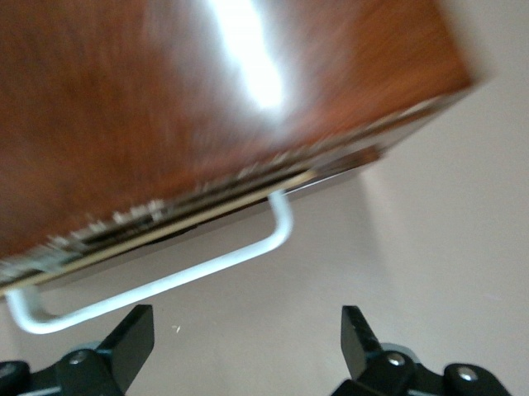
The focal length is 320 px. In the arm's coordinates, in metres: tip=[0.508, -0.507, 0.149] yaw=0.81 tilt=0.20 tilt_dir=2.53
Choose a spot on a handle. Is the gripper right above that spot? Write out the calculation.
Handle: pixel (25, 303)
Spot straight below the gripper: (262, 279)
Error right in the image ~ -0.121 m
Error up in the image ~ 0.010 m (measured in the arm's xy plane; from this camera angle, the point appears below the landing spot)
Image right, in the arm's axes = (cos(yaw), sin(yaw)) = (cos(0.81), sin(0.81)) = (0.689, 0.724)
Image up, in the arm's axes = (-sin(yaw), cos(yaw)) = (-0.724, 0.689)
Move = error right * image right + error up * image up = -0.121 * (0.689, 0.724) + 0.010 * (-0.724, 0.689) = (-0.091, -0.081) m
Target = tip + move = (0.508, -0.507) + (-0.091, -0.081) = (0.417, -0.588) m
Distance to move = sqrt((-0.091)**2 + (-0.081)**2) = 0.122 m
Lined up (within 0.02 m)? 0.122 >= 0.02, so no
